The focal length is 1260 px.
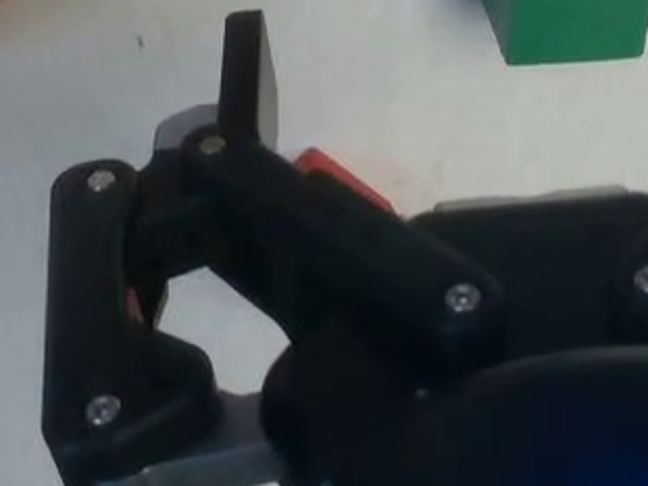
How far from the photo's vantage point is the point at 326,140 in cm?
51.1

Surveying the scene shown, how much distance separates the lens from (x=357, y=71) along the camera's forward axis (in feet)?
1.609

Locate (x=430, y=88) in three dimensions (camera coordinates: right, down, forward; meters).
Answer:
(0.042, -0.061, 0.499)

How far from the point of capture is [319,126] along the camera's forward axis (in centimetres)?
50.6

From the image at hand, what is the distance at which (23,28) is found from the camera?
1.521 ft

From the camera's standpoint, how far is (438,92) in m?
0.501

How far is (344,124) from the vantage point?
50.6cm

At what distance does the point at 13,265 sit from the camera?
0.539m

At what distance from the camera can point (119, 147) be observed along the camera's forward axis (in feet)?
1.649

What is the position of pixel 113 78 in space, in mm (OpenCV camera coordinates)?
(-80, -63, 482)

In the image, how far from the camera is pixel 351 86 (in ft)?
1.622
